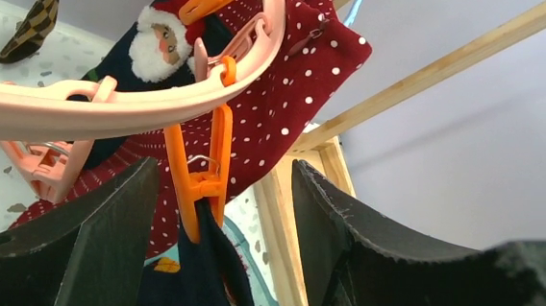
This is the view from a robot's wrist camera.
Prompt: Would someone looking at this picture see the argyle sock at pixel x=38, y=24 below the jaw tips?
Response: No.

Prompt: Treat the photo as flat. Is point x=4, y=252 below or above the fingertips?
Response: Point x=4, y=252 appears below the fingertips in the photo.

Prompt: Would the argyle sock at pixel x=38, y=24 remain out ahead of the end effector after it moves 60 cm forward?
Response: No

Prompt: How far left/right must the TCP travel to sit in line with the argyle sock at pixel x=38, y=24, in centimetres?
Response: Should be 23.5 cm to the left.

